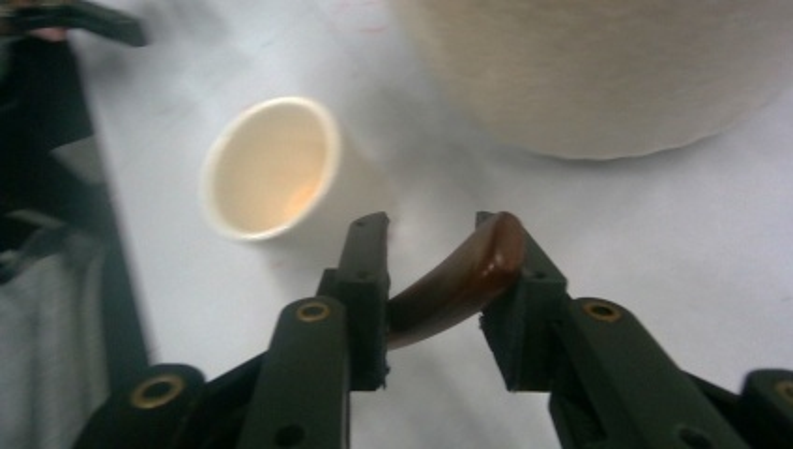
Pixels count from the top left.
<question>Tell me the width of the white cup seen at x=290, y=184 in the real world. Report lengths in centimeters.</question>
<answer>5.9</answer>
